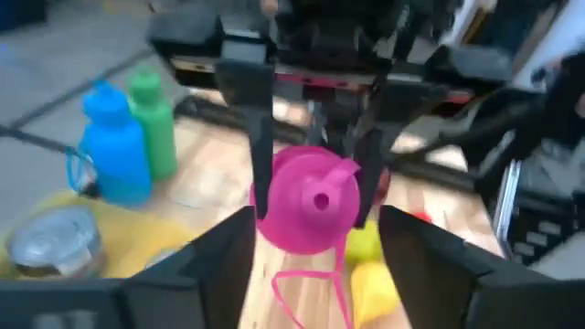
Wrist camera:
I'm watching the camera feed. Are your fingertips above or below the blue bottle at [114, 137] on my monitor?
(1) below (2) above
1
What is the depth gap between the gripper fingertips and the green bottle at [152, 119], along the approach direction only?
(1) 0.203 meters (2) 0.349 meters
2
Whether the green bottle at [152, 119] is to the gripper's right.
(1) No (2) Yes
1
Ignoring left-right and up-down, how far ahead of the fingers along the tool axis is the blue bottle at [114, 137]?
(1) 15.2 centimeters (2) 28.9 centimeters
2
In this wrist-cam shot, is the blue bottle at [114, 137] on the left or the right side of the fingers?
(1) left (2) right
1
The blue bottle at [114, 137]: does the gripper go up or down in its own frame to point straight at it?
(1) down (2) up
1
